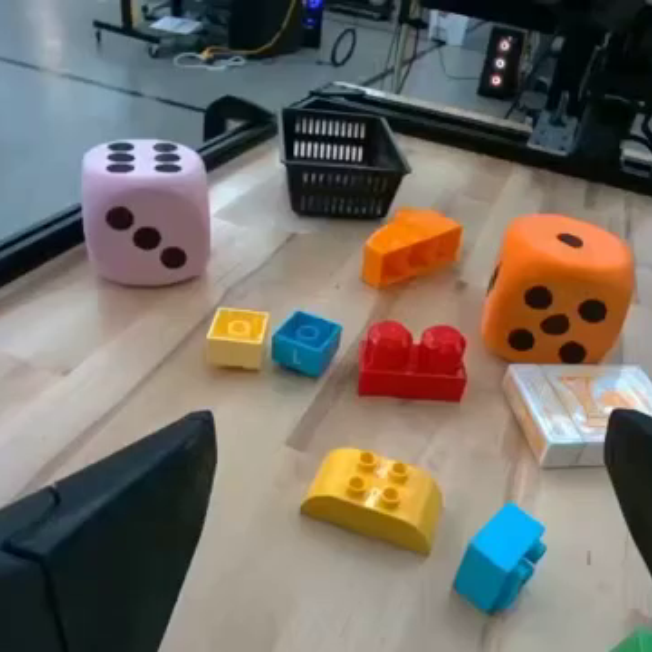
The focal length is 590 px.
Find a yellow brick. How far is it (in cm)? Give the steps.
Location: (236, 337)
Edge pixels: (207, 334), (263, 341)
Apparent size = sqrt((263 - 207)**2 + (341 - 334)**2) = 56 px
Actual size ~ 3.2 cm
Depth = focal length * actual size / apparent size = 590 * 3.2 / 56 = 33.7 cm
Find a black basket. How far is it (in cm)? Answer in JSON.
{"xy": [361, 151], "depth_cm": 63.2}
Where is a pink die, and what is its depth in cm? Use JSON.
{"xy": [143, 174], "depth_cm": 37.2}
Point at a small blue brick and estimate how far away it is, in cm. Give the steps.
Location: (506, 549)
Edge pixels: (471, 601), (529, 517)
Apparent size = sqrt((529 - 471)**2 + (601 - 517)**2) = 102 px
Actual size ~ 4.3 cm
Depth = focal length * actual size / apparent size = 590 * 4.3 / 102 = 24.9 cm
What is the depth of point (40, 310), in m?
0.374
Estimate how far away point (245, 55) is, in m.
4.328
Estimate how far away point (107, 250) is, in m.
0.381
